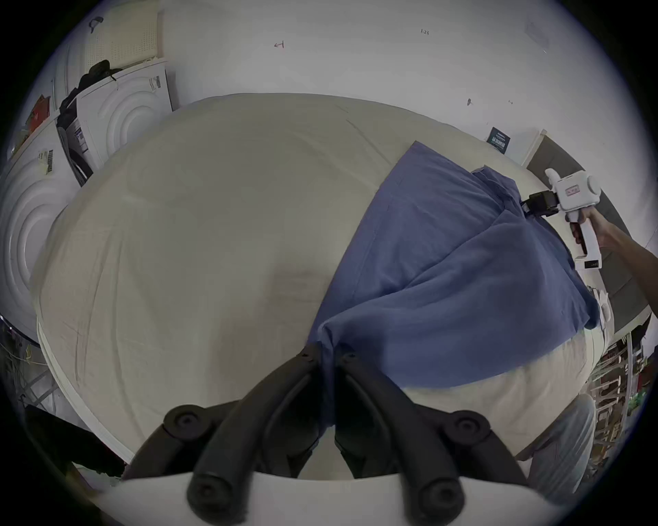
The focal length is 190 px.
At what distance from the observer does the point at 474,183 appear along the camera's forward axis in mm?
268

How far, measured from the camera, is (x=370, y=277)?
0.159 m

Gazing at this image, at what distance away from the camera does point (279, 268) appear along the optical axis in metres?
0.152

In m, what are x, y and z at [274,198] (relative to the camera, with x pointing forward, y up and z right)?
(0.192, 0.069, -0.058)

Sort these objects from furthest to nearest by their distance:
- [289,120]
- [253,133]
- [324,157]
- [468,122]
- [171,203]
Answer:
[468,122] → [289,120] → [253,133] → [324,157] → [171,203]

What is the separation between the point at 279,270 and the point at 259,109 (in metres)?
0.546

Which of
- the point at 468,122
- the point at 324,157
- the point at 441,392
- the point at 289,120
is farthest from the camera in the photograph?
the point at 468,122

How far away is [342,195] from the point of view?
0.672 ft

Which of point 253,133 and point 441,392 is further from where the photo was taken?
point 253,133

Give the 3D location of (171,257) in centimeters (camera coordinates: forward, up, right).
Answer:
(14.3, 0.6, -14.8)

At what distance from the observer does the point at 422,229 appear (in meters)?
0.192

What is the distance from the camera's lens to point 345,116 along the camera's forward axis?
409mm

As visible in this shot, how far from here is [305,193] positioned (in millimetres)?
200

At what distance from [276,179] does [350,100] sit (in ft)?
2.375

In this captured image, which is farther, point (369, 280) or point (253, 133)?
point (253, 133)

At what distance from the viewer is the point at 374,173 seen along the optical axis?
0.239 metres

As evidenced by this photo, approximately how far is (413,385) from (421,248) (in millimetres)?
128

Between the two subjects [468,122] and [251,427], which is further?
[468,122]

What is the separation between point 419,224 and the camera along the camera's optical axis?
0.195 m

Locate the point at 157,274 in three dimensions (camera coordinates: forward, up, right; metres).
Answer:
(0.132, -0.009, -0.157)

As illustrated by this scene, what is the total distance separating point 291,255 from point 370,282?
2.72 inches

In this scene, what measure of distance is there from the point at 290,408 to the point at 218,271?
12.3cm

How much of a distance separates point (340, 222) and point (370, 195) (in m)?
0.059
